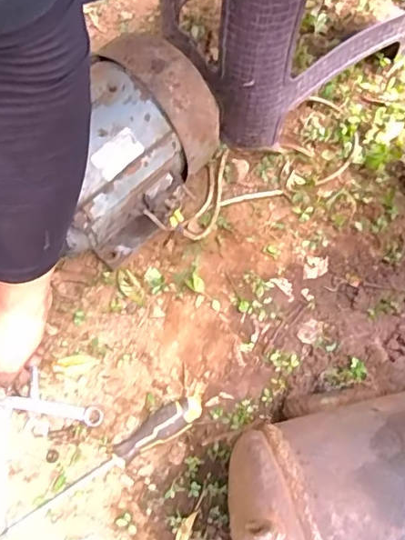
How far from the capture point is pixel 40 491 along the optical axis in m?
0.533

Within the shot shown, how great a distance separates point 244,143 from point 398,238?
0.229m

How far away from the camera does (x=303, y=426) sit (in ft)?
1.167

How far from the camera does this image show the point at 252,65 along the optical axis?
1.800 ft

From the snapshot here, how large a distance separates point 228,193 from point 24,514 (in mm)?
443

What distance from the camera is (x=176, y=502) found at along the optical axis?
52.5 centimetres

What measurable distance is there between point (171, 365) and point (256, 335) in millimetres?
106

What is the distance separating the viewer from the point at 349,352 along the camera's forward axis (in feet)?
1.913

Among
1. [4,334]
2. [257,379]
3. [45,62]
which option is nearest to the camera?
[45,62]

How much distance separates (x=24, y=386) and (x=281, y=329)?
305 mm

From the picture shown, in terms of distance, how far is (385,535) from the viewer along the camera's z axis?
0.274m

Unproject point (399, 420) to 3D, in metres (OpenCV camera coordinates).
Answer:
(0.131, 0.101, 0.339)

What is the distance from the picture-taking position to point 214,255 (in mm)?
632

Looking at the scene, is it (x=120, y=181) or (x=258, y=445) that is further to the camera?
(x=120, y=181)

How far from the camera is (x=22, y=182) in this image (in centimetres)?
33.2

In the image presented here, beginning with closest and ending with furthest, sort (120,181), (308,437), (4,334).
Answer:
(308,437), (4,334), (120,181)

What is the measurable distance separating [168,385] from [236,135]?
1.087 ft

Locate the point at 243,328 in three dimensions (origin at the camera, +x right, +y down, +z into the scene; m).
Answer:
(0.048, 0.070, 0.599)

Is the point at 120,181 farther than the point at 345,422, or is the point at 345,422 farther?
the point at 120,181

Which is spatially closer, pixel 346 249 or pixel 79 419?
pixel 79 419

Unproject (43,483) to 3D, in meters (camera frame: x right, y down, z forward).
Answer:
(-0.172, 0.231, 0.536)

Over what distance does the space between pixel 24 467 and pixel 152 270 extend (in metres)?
0.266

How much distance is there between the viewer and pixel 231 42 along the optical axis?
535 mm
